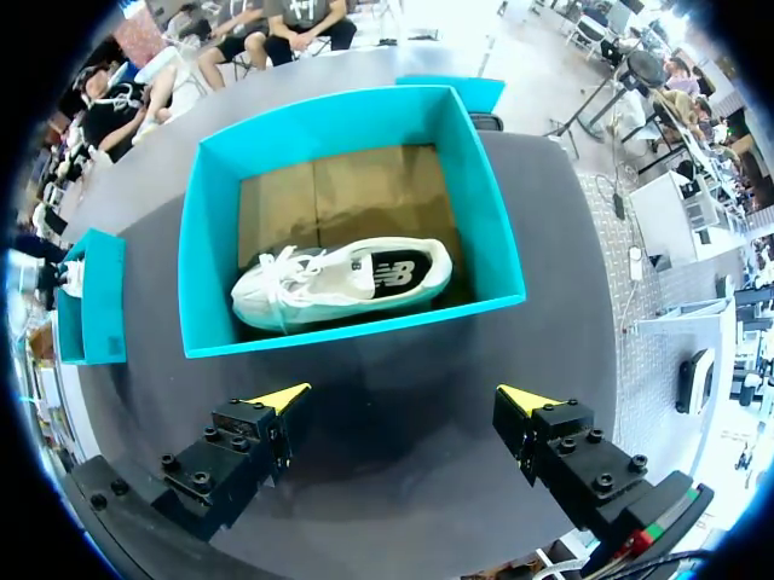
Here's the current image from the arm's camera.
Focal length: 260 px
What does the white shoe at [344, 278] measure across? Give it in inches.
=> Around 3.0in, I'd say.
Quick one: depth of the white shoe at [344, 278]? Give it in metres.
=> Around 0.262m.
